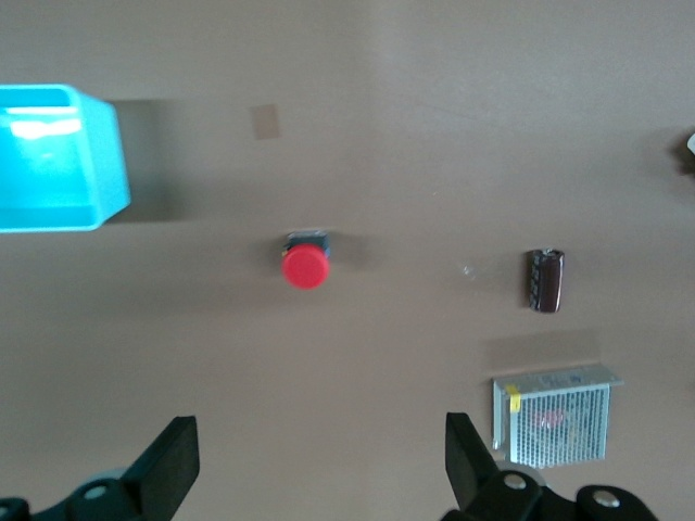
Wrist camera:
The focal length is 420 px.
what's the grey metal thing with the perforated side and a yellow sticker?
looks like a power supply unit
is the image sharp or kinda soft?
a bit soft, but objects are clear
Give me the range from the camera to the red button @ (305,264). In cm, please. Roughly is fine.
Approx. 35 cm.
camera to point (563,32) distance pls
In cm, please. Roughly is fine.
Approx. 37 cm.
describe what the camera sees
A gripper's two black fingers over a plain greyish-beige surface with a bright blue bin, a red push button, a dark cylinder and a perforated metal box spread out on it.
